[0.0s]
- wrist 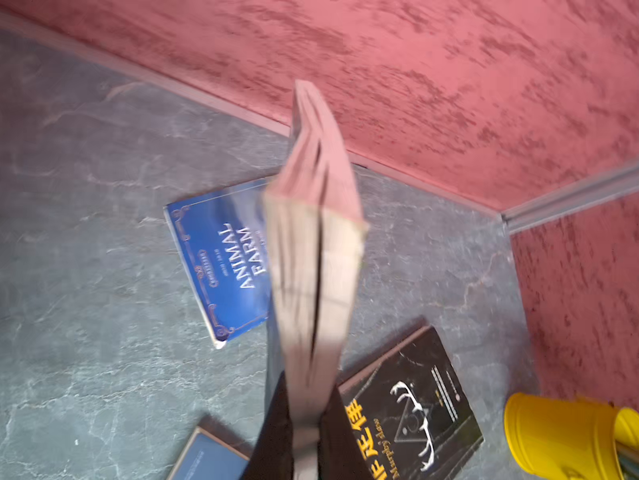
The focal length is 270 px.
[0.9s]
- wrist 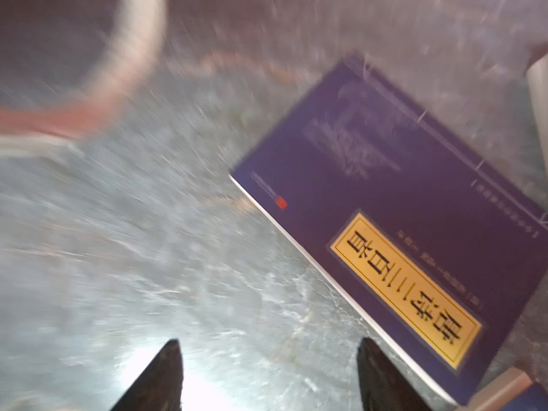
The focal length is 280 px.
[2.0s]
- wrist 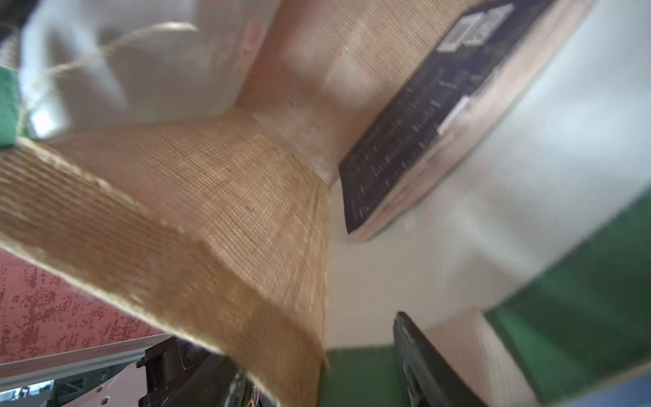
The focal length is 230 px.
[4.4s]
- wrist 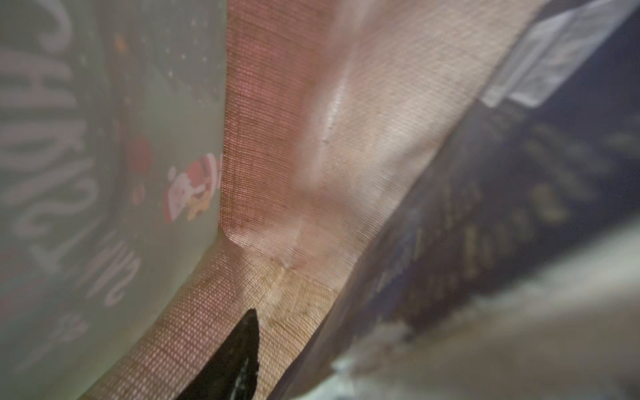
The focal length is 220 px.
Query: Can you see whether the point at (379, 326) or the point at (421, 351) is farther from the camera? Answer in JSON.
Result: {"value": "point at (379, 326)"}
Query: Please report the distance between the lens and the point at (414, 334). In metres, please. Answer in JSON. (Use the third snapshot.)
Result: {"value_m": 0.080}
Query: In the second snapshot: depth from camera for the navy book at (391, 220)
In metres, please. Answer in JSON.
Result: {"value_m": 0.191}
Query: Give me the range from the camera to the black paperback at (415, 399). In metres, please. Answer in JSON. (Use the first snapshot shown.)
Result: {"value_m": 0.340}
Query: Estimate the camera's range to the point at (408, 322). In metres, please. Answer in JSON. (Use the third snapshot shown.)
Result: {"value_m": 0.087}
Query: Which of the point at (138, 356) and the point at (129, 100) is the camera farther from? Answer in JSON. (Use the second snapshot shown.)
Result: {"value": "point at (129, 100)"}
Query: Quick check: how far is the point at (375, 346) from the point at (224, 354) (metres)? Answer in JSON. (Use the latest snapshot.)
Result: {"value_m": 0.068}
